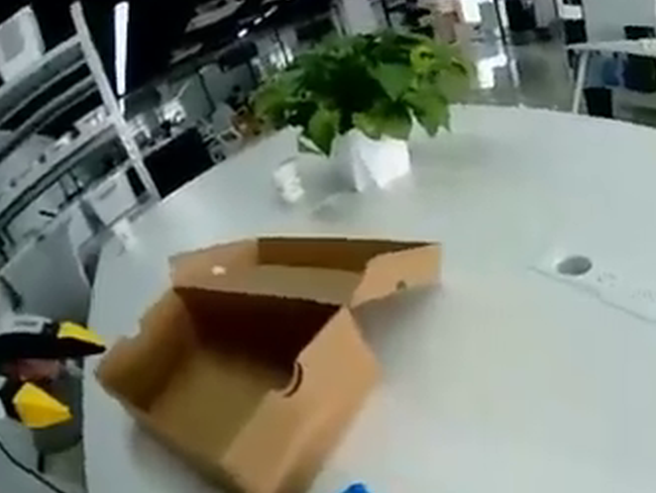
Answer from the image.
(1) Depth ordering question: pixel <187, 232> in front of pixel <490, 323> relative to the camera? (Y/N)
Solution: N.
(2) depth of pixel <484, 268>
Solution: 17.6 inches.
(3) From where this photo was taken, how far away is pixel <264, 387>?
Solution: 16.0 inches.
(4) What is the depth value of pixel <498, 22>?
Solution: 199.2 inches.
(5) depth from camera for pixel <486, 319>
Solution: 14.7 inches.
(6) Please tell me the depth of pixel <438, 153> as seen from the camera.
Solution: 33.5 inches.
